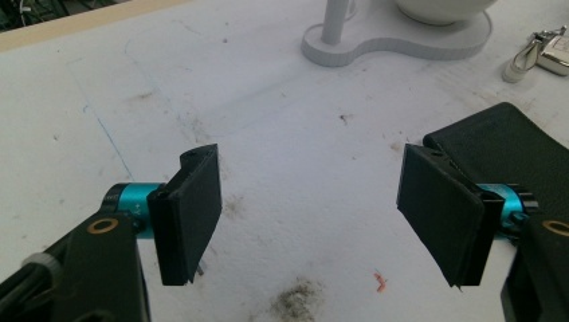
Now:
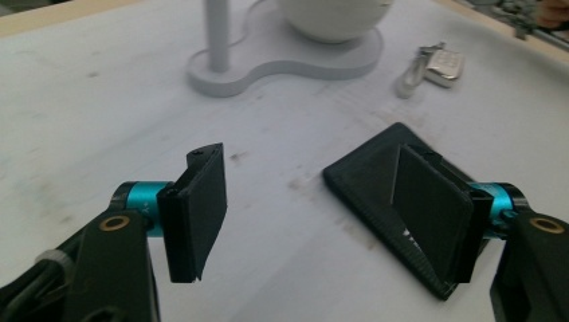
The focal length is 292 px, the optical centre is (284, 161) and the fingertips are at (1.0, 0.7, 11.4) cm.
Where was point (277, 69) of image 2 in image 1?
[382, 45]
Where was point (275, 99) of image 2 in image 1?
[379, 73]
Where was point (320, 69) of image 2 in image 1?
[424, 48]
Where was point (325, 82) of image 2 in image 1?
[427, 61]
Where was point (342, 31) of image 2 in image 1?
[450, 13]
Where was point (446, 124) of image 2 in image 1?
[557, 111]
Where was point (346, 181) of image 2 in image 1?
[448, 147]
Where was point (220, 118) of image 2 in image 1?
[329, 84]
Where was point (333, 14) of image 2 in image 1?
out of view
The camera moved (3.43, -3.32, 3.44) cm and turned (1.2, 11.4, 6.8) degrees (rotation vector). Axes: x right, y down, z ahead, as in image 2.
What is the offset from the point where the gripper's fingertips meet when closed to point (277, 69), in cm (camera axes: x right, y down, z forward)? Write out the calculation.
In image 1: (382, 45)
Lens distortion: small
Corrected for the turn = (382, 45) rotated by (-1.2, -11.4, -6.8) degrees = (307, 50)
Disparity in x = 307 - 277 = 30 px
Pixels from centre = 307 - 284 = 23 px
Depth = (focal length * move right - pixels from centre * move ahead) / disparity = (292 * 3.43 - 23 * 3.44) / 30 = (1001.56 - 79.12) / 30 = 922.44 / 30 = 30.7 cm
Right of the camera = (x - centre x) * depth / focal length = (277 - 284) * 30.7 / 292 = -0.7 cm
Down from the camera = (y - centre y) * depth / focal length = (69 - 161) * 30.7 / 292 = -9.7 cm
From the fingertips = (right, down, depth) - fingertips = (-0.7, -9.7, 30.7) - (1.0, 0.7, 11.4) = (-1.7, -10.4, 19.3) cm
Between the fingers? no
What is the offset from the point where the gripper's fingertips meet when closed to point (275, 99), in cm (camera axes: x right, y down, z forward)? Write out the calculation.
In image 1: (379, 73)
Lens distortion: small
Corrected for the turn = (379, 73) rotated by (-1.2, -11.4, -6.8) degrees = (308, 76)
Disparity in x = 308 - 275 = 33 px
Pixels from centre = 308 - 284 = 24 px
Depth = (focal length * move right - pixels from centre * move ahead) / disparity = (292 * 3.43 - 24 * 3.44) / 33 = (1001.56 - 82.56) / 33 = 919 / 33 = 27.8 cm
Right of the camera = (x - centre x) * depth / focal length = (275 - 284) * 27.8 / 292 = -0.9 cm
Down from the camera = (y - centre y) * depth / focal length = (99 - 161) * 27.8 / 292 = -5.9 cm
From the fingertips = (right, down, depth) - fingertips = (-0.9, -5.9, 27.8) - (1.0, 0.7, 11.4) = (-1.9, -6.6, 16.4) cm
Between the fingers? no
